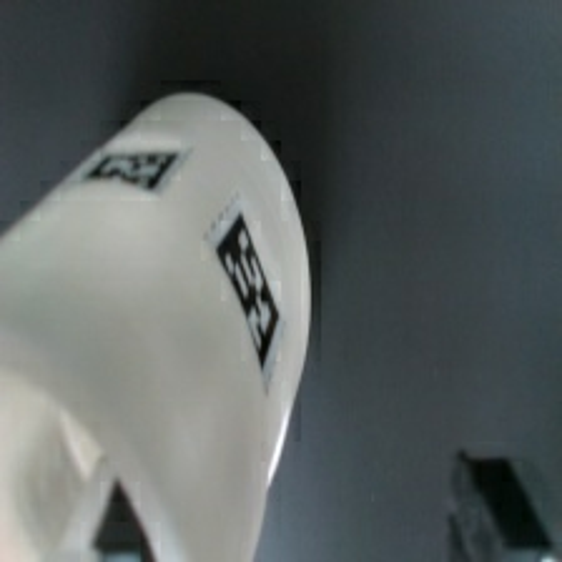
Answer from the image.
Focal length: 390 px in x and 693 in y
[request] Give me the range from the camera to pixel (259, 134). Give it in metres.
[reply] 0.144 metres
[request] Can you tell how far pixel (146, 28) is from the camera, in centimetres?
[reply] 14.3 centimetres
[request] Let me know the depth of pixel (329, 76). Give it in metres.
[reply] 0.141 metres
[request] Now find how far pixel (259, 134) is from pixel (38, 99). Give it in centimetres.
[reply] 8.4 centimetres
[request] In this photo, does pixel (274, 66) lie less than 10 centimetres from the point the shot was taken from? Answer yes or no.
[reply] No
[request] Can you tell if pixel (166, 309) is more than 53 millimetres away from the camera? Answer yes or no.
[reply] Yes
